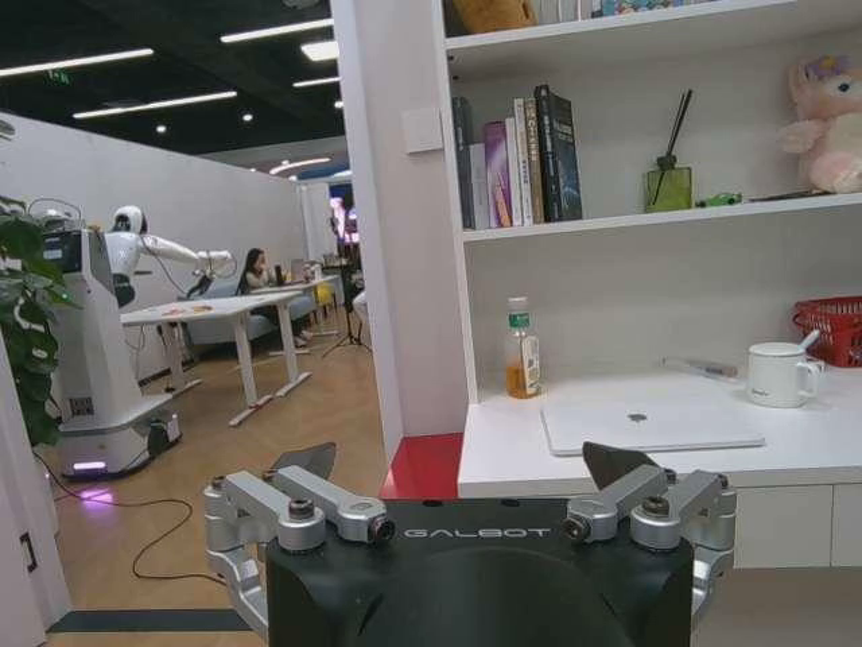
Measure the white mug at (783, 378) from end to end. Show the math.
True size: about 10.5 cm
Edge pixels: (782, 407), (785, 344)
Apparent size = sqrt((785 - 782)^2 + (407 - 344)^2) = 63 px
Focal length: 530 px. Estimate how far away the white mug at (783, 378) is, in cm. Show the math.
Depth = focal length * true size / apparent size = 530 * 10.5 / 63 = 88.3 cm
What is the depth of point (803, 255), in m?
1.15
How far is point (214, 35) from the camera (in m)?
6.05
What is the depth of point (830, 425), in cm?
79.7
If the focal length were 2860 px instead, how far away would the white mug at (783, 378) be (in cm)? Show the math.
Depth = focal length * true size / apparent size = 2860 * 10.5 / 63 = 476.7 cm
